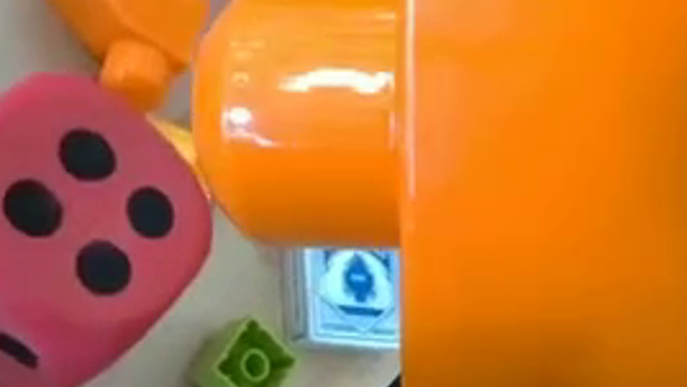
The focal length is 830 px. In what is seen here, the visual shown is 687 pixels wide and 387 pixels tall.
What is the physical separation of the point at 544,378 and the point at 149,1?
0.33m

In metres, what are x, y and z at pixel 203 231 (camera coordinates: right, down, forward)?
(-0.046, 0.014, 0.296)

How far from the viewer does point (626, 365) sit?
70 millimetres

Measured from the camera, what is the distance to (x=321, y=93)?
3.07 inches

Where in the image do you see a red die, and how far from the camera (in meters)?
[21, 247], 0.256 meters

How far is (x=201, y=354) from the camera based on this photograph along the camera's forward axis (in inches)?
14.41

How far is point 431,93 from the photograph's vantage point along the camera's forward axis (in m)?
0.07

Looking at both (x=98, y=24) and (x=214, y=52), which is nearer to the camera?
(x=214, y=52)

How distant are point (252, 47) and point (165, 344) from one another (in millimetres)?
300

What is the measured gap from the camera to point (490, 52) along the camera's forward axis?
0.219 ft

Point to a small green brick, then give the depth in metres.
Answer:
(247, 367), 0.370 metres

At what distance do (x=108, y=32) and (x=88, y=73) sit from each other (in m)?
0.02

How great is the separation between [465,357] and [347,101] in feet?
0.08

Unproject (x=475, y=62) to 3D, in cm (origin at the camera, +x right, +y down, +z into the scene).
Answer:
(1.1, -1.1, 6.7)

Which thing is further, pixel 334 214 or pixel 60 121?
pixel 60 121

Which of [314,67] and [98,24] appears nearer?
[314,67]

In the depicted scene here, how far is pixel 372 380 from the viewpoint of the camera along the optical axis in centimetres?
43.0

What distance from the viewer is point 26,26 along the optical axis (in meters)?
0.37

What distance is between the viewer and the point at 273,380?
1.210 ft

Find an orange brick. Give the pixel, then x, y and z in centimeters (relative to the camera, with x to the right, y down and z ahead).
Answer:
[601,298], at (2.2, 0.9, 6.9)
